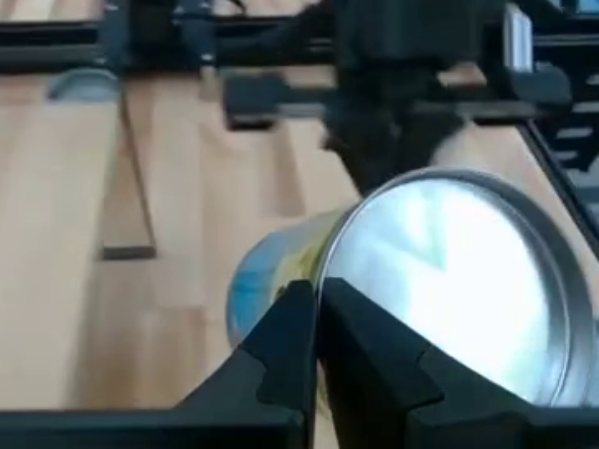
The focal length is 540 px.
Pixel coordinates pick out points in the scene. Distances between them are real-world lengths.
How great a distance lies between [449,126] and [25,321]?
0.220 metres

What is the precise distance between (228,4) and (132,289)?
40.2 centimetres

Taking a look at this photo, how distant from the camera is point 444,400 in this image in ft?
0.203

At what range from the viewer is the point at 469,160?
509 millimetres

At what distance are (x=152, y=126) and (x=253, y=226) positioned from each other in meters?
0.155

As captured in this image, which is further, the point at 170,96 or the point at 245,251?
the point at 170,96

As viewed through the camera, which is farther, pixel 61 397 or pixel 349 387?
pixel 61 397

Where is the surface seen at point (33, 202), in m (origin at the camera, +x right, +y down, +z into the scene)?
(-0.125, -0.010, 0.243)

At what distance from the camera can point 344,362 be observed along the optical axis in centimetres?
8.7

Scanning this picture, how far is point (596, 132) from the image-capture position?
72.1 cm

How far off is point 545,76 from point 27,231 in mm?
270

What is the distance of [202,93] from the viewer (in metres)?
0.539

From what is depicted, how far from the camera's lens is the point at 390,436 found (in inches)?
2.63

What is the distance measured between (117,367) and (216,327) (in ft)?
0.231

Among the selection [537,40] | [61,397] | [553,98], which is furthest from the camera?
[537,40]

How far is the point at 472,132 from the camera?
21.16 inches

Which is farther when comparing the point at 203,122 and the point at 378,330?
the point at 203,122

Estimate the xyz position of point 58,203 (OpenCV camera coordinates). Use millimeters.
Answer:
(-113, -10, 244)

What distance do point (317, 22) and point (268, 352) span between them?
536 millimetres

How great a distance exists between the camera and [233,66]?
0.571 m

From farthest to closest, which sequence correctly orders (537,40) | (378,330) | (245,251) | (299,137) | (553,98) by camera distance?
(537,40) → (299,137) → (245,251) → (553,98) → (378,330)

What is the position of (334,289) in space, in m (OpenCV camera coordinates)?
(0.006, 0.012, 0.101)

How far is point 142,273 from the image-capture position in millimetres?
395
